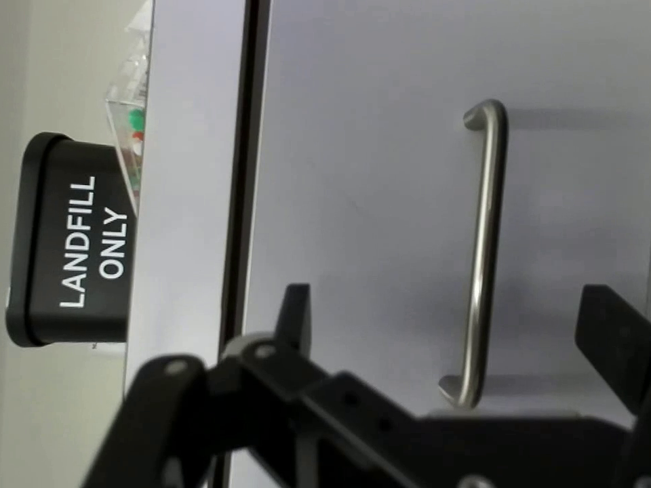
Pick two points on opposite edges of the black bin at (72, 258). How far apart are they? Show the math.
Physical size ≈ 17.4 cm
Edge pixels: (64, 341), (81, 142)
Apparent size = √((81 − 64)² + (341 − 142)²) = 200 px
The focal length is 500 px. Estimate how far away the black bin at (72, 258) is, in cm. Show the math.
Distance = focal length × physical size / apparent size = 500 × 17.4 / 200 = 43.5 cm
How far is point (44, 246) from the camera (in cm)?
41.9
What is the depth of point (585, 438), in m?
0.09
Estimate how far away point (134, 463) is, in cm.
8.2
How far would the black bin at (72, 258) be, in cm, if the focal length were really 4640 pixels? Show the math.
Distance = focal length × physical size / apparent size = 4640 × 17.4 / 200 = 403.7 cm
